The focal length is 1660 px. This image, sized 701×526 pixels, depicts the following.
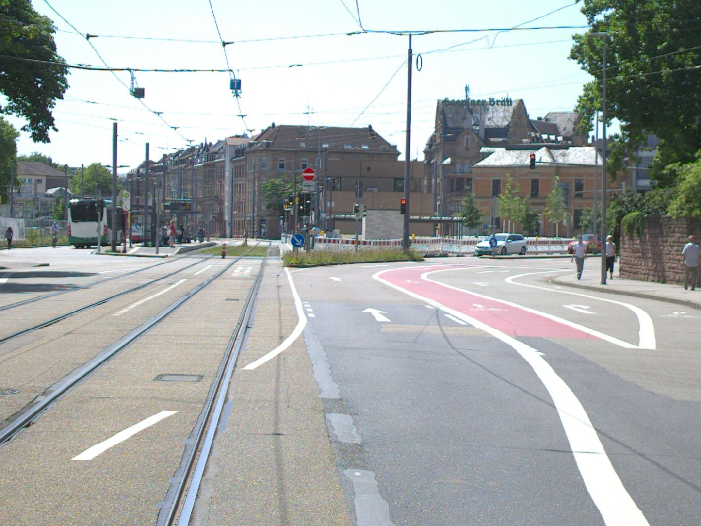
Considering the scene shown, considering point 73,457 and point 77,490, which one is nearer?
point 77,490

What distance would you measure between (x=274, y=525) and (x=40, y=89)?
52.0 meters

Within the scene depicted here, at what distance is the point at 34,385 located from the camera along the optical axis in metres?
15.2

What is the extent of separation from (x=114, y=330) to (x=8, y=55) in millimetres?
34678

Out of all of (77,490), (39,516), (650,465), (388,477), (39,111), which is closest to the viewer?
(39,516)

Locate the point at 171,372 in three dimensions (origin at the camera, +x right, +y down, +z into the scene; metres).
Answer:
(-1.82, 1.11, 16.90)

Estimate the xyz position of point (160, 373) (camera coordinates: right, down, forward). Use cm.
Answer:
(-193, 111, 1686)

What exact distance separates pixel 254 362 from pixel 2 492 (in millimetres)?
9094

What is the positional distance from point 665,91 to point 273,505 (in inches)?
2084

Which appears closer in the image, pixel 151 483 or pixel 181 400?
pixel 151 483

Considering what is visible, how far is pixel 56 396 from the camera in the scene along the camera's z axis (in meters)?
14.6

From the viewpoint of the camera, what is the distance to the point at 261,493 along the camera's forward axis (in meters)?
9.44

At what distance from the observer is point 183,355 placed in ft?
62.3

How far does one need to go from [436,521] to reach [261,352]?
11.2 meters

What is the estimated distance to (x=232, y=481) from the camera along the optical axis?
10.0 m

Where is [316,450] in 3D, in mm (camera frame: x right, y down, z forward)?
(-236, 1274, 11376)

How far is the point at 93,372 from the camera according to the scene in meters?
16.9

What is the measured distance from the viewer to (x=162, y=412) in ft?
43.8

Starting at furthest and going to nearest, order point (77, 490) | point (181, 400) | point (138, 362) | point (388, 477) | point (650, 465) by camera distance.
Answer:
point (138, 362) → point (181, 400) → point (650, 465) → point (388, 477) → point (77, 490)

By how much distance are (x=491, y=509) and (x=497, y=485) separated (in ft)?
2.95

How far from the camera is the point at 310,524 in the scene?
339 inches

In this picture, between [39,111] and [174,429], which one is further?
[39,111]

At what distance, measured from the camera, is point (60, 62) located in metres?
57.6
